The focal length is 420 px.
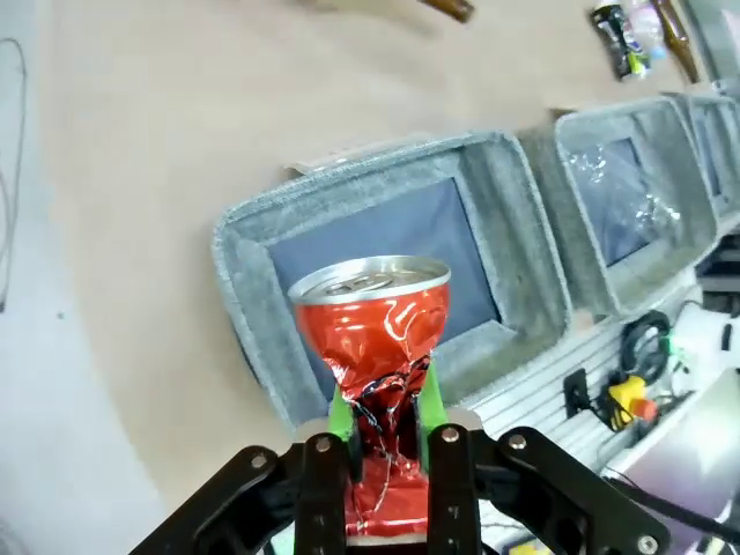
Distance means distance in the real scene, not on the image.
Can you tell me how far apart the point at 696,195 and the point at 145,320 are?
27.91 inches

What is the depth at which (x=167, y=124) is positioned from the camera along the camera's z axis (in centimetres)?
33.6

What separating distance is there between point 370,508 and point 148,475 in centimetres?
32.6

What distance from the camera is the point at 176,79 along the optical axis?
1.103 ft

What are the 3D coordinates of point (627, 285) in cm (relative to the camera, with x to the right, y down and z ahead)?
(33.3, 0.2, 47.5)

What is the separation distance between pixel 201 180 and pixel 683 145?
2.037 ft

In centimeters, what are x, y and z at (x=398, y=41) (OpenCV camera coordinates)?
(3.0, -26.6, 40.7)

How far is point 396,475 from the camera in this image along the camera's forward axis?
12.5 centimetres

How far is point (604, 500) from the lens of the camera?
0.255 ft

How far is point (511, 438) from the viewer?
4.09 inches

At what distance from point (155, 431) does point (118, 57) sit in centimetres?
36.3

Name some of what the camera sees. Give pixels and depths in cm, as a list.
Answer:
- crushed shiny red can (372, 330): 12.5 cm

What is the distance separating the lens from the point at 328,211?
38.0cm

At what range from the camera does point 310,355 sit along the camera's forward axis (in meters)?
0.380

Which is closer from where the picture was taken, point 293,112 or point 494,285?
point 293,112

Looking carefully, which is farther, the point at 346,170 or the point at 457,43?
the point at 457,43

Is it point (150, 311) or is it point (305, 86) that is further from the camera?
point (305, 86)

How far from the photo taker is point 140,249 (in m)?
0.334
